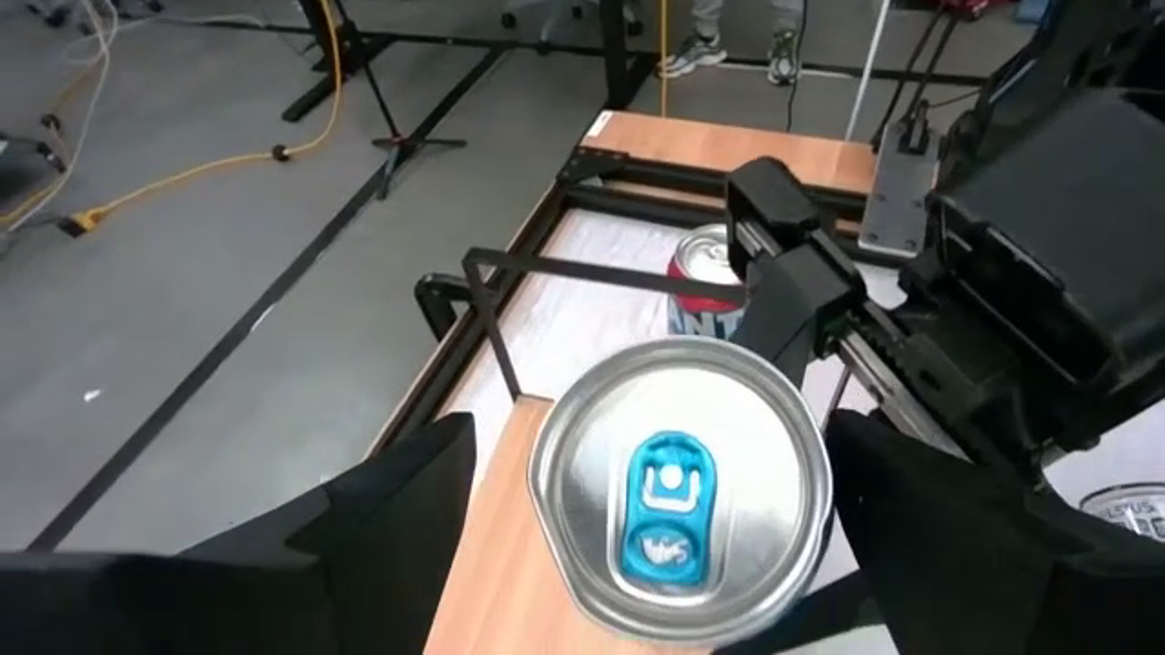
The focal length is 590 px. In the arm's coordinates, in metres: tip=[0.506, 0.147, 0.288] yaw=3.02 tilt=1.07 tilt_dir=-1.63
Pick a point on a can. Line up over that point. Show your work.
Can: at (681, 481)
Going straight down, the gripper lands at: (642, 436)
Offset right in the picture ≈ 0.007 m
Offset up in the picture ≈ -0.012 m
Picture right, in the arm's axes = (cos(yaw), sin(yaw)) = (cos(3.02), sin(3.02)) = (-0.993, 0.121)
Picture up, in the arm's axes = (-sin(yaw), cos(yaw)) = (-0.121, -0.993)
Move = offset right × picture right + offset up × picture up = 0.007 × (-0.993, 0.121) + (-0.012) × (-0.121, -0.993) = (-0.005, 0.013) m
Target = tip + move = (0.506, 0.147) + (-0.005, 0.013) = (0.501, 0.160) m
Distance to move = √((-0.005)² + 0.013²) = 0.014 m
Already lined up (within 0.02 m)? 0.014 < 0.02, so yes
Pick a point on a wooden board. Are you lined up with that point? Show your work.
Wooden board: at (506, 615)
Going straight down, the gripper lands at: (642, 436)
Offset right in the picture ≈ -0.083 m
Offset up in the picture ≈ 0.038 m (measured in the arm's xy plane; from this camera angle, the point appears below the landing spot)
Picture right, in the arm's axes = (cos(yaw), sin(yaw)) = (cos(3.02), sin(3.02)) = (-0.993, 0.121)
Picture up, in the arm's axes = (-sin(yaw), cos(yaw)) = (-0.121, -0.993)
Move = offset right × picture right + offset up × picture up = -0.083 × (-0.993, 0.121) + 0.038 × (-0.121, -0.993) = (0.078, -0.048) m
Target = tip + move = (0.506, 0.147) + (0.078, -0.048) = (0.584, 0.099) m
Distance to move = √(0.078² + (-0.048)²) = 0.092 m
Lined up (within 0.02 m)? 0.092 ≥ 0.02, so no
